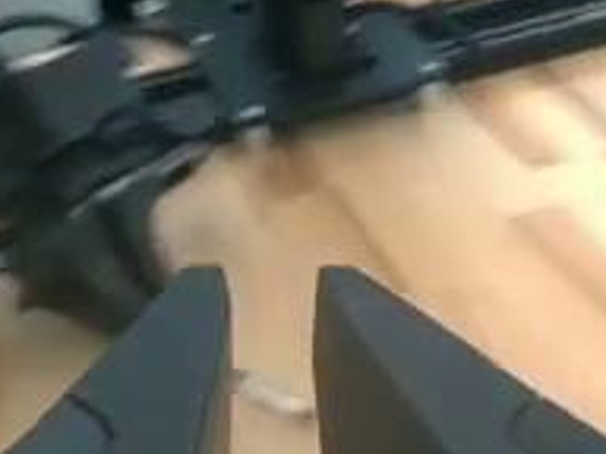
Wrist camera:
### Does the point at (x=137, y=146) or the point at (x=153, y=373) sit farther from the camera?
point at (x=137, y=146)

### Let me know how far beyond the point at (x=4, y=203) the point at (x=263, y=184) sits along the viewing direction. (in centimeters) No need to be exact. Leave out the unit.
12

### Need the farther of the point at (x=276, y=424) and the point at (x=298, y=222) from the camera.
point at (x=298, y=222)

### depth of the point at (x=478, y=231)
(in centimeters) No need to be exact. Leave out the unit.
50

